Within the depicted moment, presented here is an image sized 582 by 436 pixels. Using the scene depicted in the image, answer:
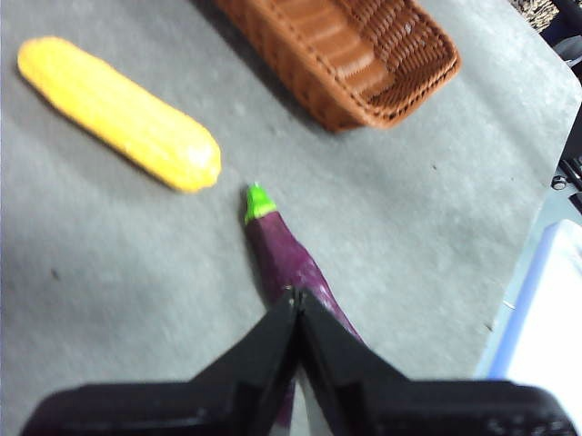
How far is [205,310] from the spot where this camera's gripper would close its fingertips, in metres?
0.13

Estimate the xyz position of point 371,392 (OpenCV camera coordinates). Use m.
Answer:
(0.010, 0.023, 0.055)

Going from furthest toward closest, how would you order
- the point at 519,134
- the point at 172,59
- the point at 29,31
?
the point at 519,134
the point at 172,59
the point at 29,31

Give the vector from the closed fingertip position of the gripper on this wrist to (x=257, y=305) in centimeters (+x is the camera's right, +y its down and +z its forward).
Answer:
(-2.6, 2.9, 13.3)

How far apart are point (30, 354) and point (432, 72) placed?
0.37m

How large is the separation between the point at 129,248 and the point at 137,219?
0.80 inches

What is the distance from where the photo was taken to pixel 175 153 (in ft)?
0.81

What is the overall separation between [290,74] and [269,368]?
0.29 meters

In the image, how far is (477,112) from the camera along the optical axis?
504mm

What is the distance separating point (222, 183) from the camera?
0.963ft

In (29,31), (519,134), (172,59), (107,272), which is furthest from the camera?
(519,134)

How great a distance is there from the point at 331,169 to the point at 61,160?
0.645 ft

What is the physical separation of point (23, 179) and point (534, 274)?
1.506 feet

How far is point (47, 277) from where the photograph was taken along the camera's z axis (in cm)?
21.9

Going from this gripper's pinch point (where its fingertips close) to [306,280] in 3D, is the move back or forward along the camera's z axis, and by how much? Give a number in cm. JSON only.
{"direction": "forward", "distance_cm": 11.7}

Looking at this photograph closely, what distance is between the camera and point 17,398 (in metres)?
0.19

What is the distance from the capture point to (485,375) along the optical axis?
1.116ft

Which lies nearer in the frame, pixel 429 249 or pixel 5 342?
pixel 5 342

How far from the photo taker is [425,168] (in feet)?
1.33

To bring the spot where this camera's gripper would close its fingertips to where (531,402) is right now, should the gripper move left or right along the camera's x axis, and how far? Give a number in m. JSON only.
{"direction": "right", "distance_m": 0.030}

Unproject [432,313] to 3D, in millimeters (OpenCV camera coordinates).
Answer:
(106, 75, 327)

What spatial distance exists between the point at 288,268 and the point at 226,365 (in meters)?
0.17

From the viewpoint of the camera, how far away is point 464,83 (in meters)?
0.52

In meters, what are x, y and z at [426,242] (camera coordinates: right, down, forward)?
(0.112, 0.021, 0.360)

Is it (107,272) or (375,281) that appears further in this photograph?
(375,281)

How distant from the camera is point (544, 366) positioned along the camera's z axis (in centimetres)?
36.9
